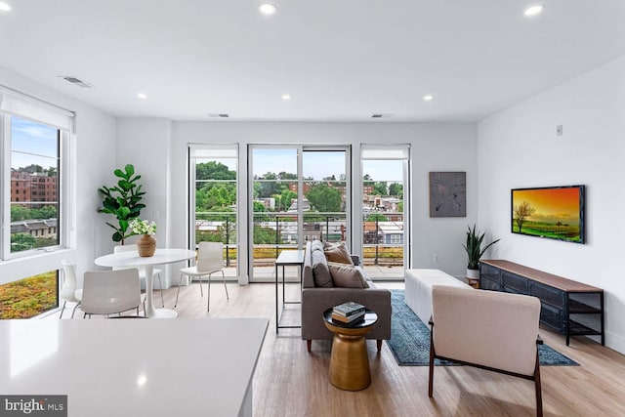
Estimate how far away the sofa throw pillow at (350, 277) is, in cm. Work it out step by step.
Endpoints: (328, 263), (368, 287)
Real size: about 42.6 cm
Apparent size = sqrt((368 - 328)^2 + (287 - 263)^2) = 47 px
Focal length: about 320 px
Depth = focal length * real size / apparent size = 320 * 42.6 / 47 = 290.0 cm
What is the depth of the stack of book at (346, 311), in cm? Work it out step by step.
Endpoints: (331, 313), (365, 313)
Real size: about 25.7 cm
Apparent size = 365 - 331 = 34 px
Depth = focal length * real size / apparent size = 320 * 25.7 / 34 = 241.9 cm
